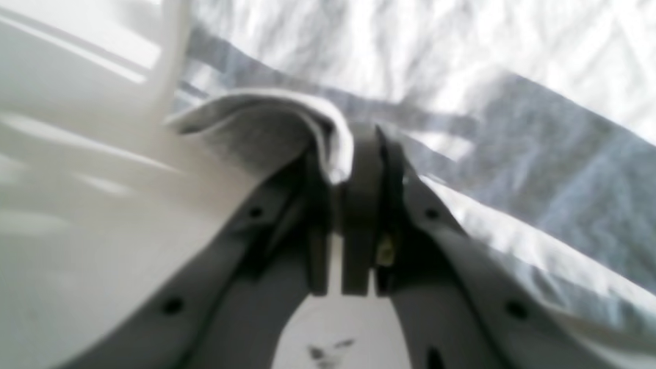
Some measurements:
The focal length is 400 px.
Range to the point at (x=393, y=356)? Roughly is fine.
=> Roughly 16 cm from the viewpoint.
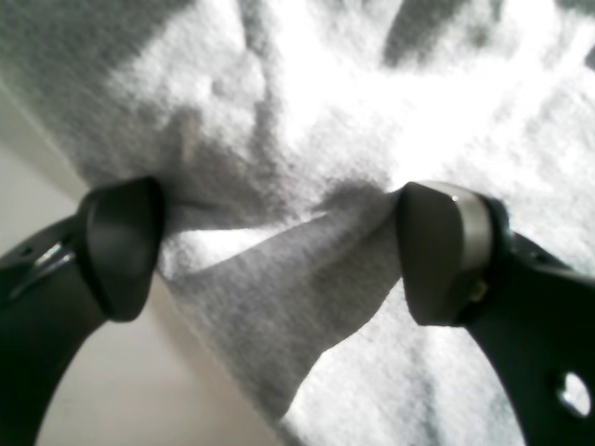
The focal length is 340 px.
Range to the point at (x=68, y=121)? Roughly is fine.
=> Roughly 9 cm from the viewpoint.
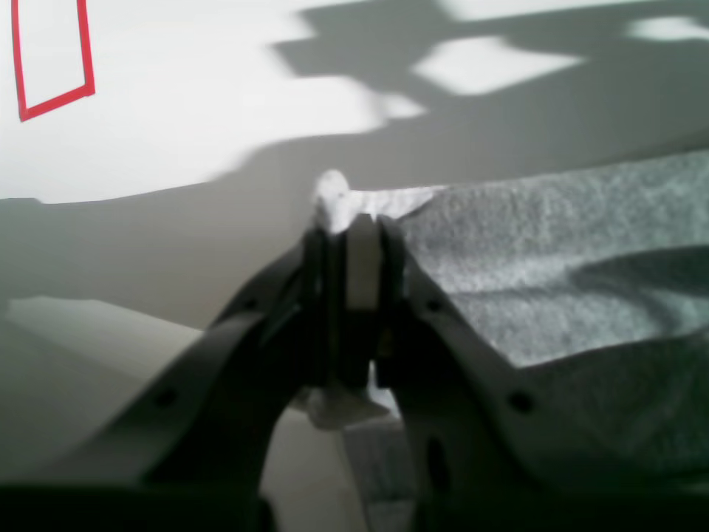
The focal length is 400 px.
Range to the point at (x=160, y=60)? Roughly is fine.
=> Roughly 28 cm from the viewpoint.
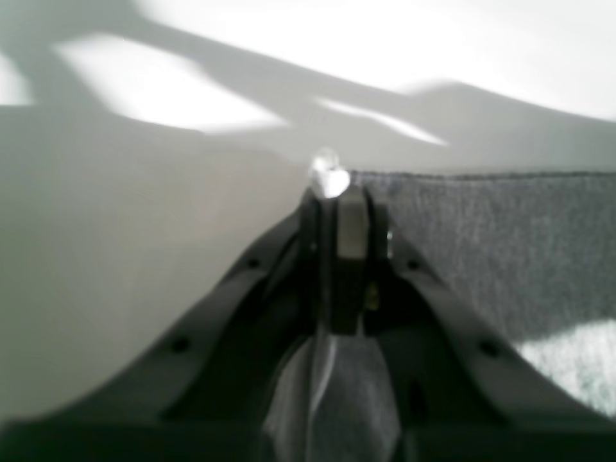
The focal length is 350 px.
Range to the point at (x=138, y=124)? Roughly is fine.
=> Roughly 14 cm from the viewpoint.
